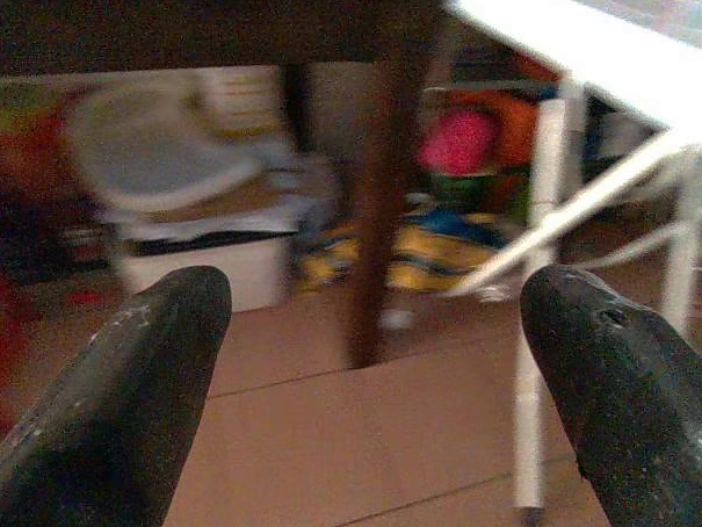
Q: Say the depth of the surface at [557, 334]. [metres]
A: 0.086
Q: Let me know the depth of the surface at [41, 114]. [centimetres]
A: 83.1
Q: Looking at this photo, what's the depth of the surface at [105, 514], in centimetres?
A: 6.1
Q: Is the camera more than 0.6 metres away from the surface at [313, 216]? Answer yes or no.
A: Yes
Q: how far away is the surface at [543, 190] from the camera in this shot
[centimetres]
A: 66.3
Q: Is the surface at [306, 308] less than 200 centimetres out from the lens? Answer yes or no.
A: Yes
